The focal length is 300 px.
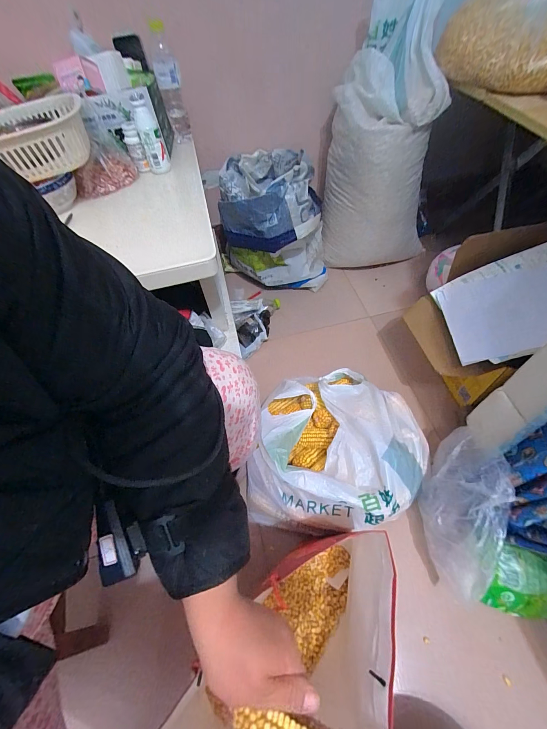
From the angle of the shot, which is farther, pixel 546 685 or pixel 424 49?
pixel 424 49

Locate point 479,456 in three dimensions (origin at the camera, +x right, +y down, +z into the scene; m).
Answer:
(0.377, 0.169, 0.556)

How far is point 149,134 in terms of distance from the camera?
715 millimetres

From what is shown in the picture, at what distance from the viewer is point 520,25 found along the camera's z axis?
0.650 metres

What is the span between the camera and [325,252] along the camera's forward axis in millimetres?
1073

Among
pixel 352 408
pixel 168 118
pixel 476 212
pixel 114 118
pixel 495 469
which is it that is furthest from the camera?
pixel 476 212

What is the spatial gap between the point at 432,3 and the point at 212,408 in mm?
973

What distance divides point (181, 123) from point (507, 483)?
1.153m

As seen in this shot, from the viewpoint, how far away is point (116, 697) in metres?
0.538

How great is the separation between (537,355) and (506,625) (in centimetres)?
52.3

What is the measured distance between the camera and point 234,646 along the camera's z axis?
24.8 cm

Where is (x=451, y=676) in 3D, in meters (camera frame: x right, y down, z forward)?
(0.325, 0.570, 0.556)

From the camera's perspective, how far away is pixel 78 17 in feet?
2.520

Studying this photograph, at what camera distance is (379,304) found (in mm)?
1070

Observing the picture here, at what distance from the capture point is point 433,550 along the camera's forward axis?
23.44 inches

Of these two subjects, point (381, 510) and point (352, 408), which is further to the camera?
point (352, 408)

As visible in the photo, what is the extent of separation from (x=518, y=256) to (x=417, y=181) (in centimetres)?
37.9

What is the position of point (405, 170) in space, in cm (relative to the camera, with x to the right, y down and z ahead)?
(35.8, -52.4, 82.1)

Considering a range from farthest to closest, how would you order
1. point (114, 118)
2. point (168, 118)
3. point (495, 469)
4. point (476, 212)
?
point (476, 212) → point (168, 118) → point (114, 118) → point (495, 469)

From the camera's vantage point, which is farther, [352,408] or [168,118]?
[168,118]

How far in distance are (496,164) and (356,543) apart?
4.046 feet

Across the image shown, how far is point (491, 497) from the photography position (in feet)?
1.640

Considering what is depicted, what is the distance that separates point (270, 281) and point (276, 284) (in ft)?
0.087
